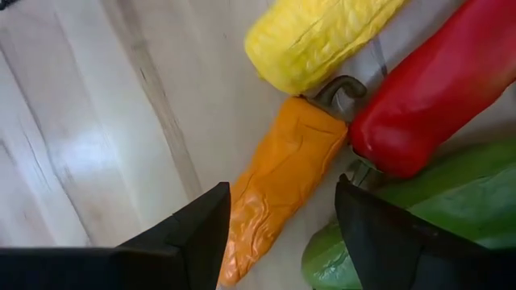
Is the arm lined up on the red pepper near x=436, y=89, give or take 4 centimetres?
No.

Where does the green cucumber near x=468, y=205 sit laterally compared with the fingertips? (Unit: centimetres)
About 7 centimetres to the right, I think.

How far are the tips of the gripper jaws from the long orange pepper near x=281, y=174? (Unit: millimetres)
It's 12 millimetres.

